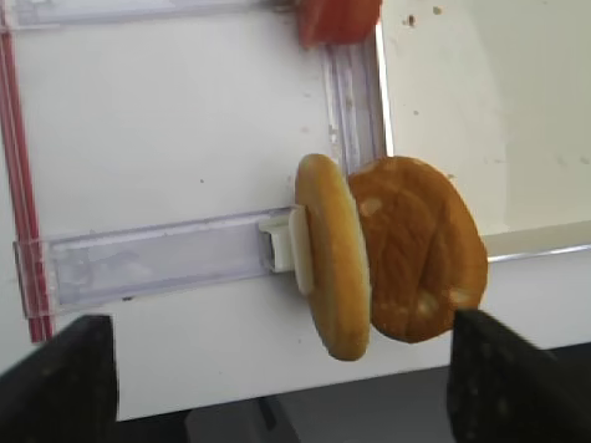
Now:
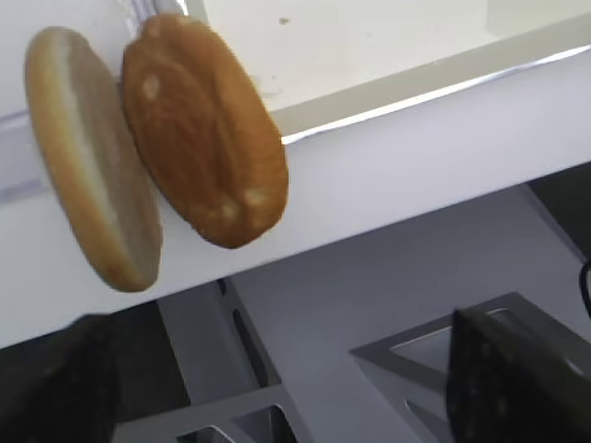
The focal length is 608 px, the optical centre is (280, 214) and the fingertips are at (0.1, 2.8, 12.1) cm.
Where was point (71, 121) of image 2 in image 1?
[354, 216]
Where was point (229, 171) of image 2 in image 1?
[439, 273]
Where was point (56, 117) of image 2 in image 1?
[345, 210]
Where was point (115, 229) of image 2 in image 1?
[367, 299]
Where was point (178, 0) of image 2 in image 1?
[388, 148]
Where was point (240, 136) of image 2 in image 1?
[459, 248]
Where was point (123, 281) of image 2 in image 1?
[350, 348]
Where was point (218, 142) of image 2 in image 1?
[434, 251]
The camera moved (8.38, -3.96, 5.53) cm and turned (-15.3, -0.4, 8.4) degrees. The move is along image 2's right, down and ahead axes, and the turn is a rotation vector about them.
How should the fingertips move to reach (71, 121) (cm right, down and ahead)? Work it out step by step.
Match in image 1: (354, 216)
Lens distortion: small
Corrected for the turn = (354, 216) rotated by (15.3, 0.4, -8.4) degrees = (348, 39)
Shift in x = 348 - 71 = 277 px
Pixels from centre = 348 - 280 = 68 px
Depth = (focal length * move right - pixels from centre * move ahead) / shift = (608 * 8.38 - 68 * 5.53) / 277 = (5095.04 - 376.04) / 277 = 4719 / 277 = 17.0 cm
Right of the camera = (x - centre x) * depth / focal length = (71 - 280) * 17.0 / 608 = -5.8 cm
Down from the camera = (y - centre y) * depth / focal length = (121 - 214) * 17.0 / 608 = -2.6 cm
Offset = (right, down, depth) - fingertips = (-5.8, -2.6, 17.0) - (0.1, 2.8, 12.1) = (-5.9, -5.4, 4.9) cm
Would the fingertips close on that exact spot? no
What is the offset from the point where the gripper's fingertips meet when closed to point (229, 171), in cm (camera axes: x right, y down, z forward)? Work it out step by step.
Match in image 1: (439, 273)
Lens distortion: small
Corrected for the turn = (439, 273) rotated by (15.3, 0.4, -8.4) degrees = (441, 85)
Shift in x = 441 - 229 = 212 px
Pixels from centre = 441 - 280 = 161 px
Depth = (focal length * move right - pixels from centre * move ahead) / shift = (608 * 8.38 - 161 * 5.53) / 212 = (5095.04 - 890.33) / 212 = 4204.71 / 212 = 19.8 cm
Right of the camera = (x - centre x) * depth / focal length = (229 - 280) * 19.8 / 608 = -1.7 cm
Down from the camera = (y - centre y) * depth / focal length = (171 - 214) * 19.8 / 608 = -1.4 cm
Offset = (right, down, depth) - fingertips = (-1.7, -1.4, 19.8) - (0.1, 2.8, 12.1) = (-1.8, -4.2, 7.7) cm
Would the fingertips close on that exact spot? no
